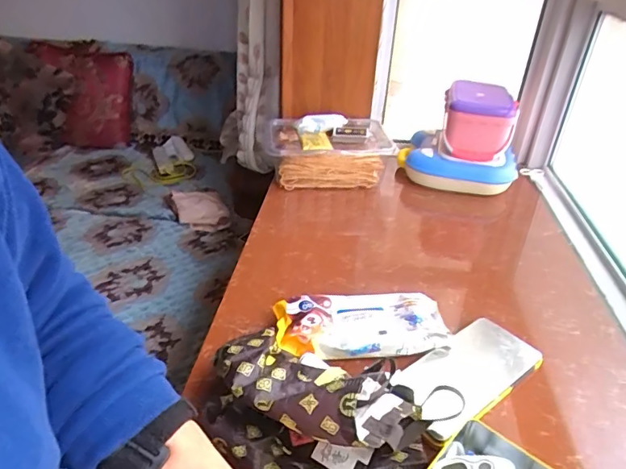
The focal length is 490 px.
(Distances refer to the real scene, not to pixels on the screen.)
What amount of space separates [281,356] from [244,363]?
0.073 m

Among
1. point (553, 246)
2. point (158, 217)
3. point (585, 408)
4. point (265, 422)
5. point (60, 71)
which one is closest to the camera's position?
point (265, 422)

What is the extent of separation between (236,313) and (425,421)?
0.379 meters

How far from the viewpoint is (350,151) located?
4.057 feet

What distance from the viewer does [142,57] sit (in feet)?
7.860

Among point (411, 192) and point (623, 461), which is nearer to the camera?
point (623, 461)

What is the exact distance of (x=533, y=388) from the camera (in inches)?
29.20

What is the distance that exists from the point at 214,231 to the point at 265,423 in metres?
1.275

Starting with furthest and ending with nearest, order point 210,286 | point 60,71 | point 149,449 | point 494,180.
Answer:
point 60,71
point 210,286
point 494,180
point 149,449

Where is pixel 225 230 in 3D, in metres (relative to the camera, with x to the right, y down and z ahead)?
(-0.334, -0.014, 1.855)

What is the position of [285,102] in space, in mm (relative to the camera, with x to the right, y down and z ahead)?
(-87, -423, 1559)

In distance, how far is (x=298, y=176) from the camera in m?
1.291

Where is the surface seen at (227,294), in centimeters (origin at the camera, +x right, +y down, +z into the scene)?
(-15.9, 11.3, 91.0)

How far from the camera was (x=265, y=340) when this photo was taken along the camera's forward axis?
68.6cm

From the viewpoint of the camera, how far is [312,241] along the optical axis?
1.150 m

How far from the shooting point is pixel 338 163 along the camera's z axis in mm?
1253

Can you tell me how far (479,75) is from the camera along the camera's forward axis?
193.9 centimetres

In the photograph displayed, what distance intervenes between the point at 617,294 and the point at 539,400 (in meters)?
0.365

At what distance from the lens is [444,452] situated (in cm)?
57.2

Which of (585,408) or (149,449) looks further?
(585,408)

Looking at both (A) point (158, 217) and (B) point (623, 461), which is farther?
(A) point (158, 217)

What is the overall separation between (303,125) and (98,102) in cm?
164.6

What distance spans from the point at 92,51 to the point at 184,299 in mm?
1628
